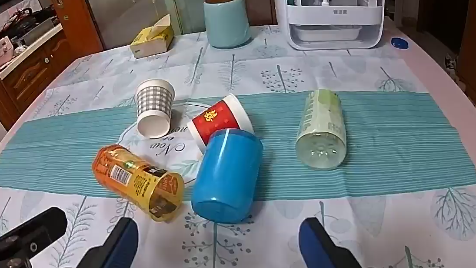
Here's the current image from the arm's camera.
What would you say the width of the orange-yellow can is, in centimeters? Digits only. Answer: 5.1
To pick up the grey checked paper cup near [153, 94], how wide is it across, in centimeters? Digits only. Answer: 5.6
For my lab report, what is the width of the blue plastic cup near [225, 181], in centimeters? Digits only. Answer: 6.6
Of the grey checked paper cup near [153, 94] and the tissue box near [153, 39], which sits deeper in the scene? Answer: tissue box
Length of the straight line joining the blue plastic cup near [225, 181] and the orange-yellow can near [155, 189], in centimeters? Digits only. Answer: 7.7
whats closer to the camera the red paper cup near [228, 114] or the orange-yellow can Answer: orange-yellow can
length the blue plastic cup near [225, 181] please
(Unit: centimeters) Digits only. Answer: 11.2
